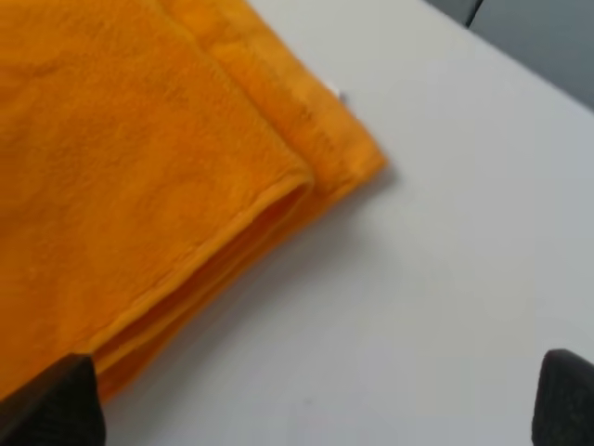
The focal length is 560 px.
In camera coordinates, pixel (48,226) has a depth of 21.8 cm.
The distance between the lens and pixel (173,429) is 21.8 cm.
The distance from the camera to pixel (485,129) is 25.2 cm.
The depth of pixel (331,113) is 24.6 cm.
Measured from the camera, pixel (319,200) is 23.7 cm away.
